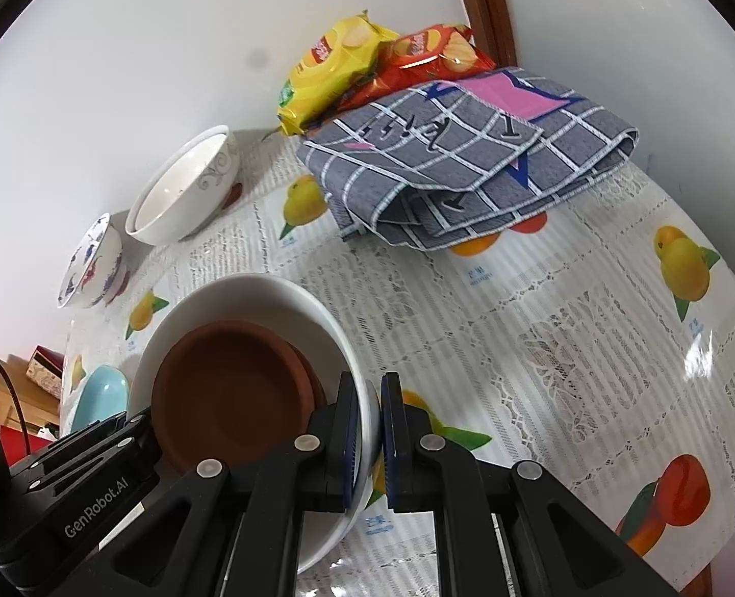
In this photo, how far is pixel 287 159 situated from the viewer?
1.195 feet

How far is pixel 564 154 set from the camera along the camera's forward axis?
19.1cm

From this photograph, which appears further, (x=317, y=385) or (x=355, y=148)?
(x=355, y=148)

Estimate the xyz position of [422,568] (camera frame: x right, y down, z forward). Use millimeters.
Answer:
(31, 154, 129)

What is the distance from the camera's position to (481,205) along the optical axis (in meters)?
0.20

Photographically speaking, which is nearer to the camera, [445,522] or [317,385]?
[445,522]

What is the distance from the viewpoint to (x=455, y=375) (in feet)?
0.59

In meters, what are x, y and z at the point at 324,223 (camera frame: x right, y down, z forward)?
(-0.040, -0.069, 0.281)

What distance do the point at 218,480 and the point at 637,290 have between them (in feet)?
0.80

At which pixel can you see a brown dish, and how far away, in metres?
(230, 388), 0.120 metres

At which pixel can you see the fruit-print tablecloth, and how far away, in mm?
(541, 337), 170 mm

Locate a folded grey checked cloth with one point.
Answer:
[465,174]

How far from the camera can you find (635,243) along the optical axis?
6.61 inches

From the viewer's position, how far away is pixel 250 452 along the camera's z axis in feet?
0.37

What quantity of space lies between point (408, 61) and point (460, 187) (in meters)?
0.22

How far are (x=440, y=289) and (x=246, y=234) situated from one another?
0.22 meters

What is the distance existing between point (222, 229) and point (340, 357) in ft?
0.94

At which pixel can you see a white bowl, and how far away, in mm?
(261, 291), 124 mm

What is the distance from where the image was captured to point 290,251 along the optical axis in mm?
276

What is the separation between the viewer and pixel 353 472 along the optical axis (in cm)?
7.4

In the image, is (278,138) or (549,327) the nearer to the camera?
(549,327)
